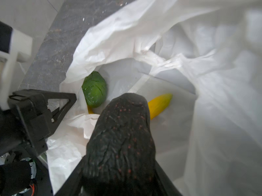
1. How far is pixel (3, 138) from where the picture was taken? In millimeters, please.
roughly 106 mm
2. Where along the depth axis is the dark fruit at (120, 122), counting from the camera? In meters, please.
roughly 0.074 m
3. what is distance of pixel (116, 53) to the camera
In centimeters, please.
roughly 14.6 cm
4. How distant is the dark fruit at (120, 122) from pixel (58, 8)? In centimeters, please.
roughly 64.3 cm
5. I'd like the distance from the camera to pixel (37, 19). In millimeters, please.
roughly 411 mm
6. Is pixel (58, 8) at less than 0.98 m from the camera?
yes
